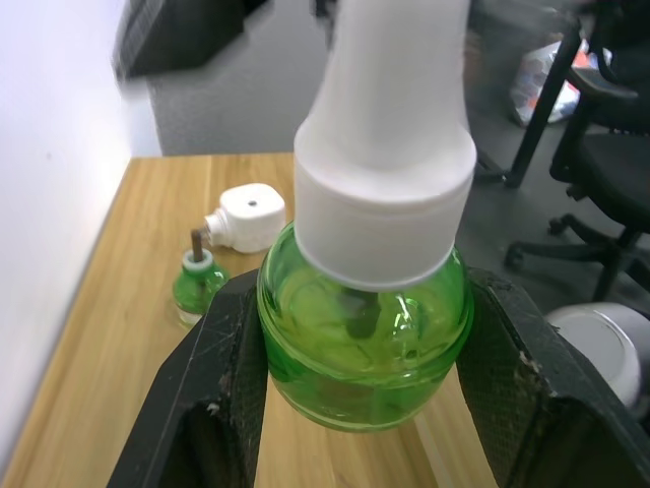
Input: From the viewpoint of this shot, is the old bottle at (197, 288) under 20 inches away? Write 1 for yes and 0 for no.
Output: 1
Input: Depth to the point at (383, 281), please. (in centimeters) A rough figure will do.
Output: 6 centimeters.
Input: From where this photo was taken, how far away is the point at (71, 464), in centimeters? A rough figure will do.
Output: 22 centimeters.
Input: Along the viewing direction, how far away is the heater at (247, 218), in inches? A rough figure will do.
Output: 13 inches.
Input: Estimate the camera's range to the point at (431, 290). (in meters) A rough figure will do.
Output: 0.07 meters.
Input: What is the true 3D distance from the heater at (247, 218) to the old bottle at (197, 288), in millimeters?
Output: 80 millimeters.
